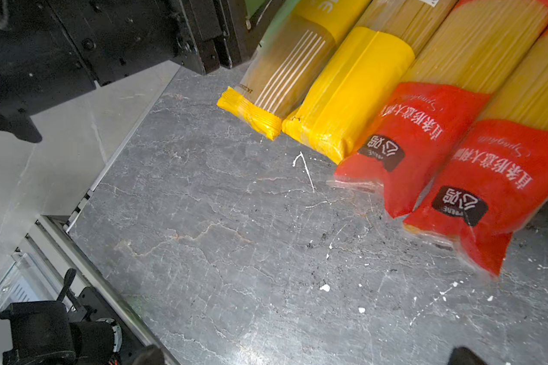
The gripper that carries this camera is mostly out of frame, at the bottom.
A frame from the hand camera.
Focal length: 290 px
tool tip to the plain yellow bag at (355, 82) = 23.8 cm.
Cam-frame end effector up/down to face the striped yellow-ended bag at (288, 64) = Up.
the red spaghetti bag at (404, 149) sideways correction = Right 7.2 cm.
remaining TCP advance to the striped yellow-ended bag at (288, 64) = 26.9 cm.
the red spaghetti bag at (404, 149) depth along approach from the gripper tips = 15.7 cm.
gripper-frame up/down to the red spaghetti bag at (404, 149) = Up 1.5 cm.
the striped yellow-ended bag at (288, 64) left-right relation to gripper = Left.
